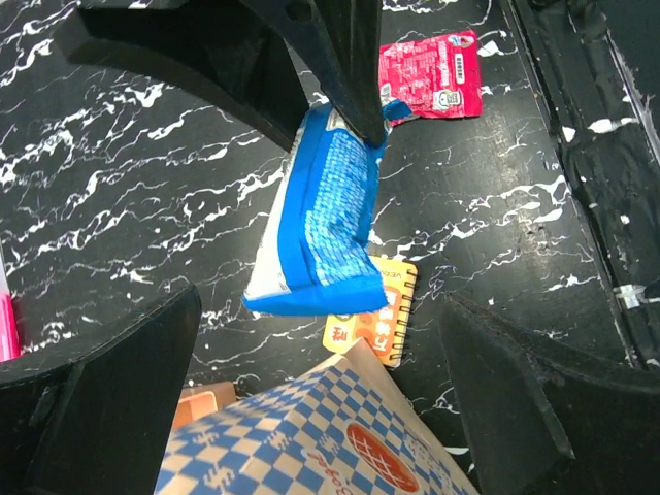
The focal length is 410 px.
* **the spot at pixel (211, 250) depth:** 0.476 m
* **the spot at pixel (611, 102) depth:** 0.373 m
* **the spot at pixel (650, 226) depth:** 0.360 m
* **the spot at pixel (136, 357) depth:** 0.100 m
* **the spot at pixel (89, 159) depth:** 0.533 m
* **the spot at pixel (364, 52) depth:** 0.168 m
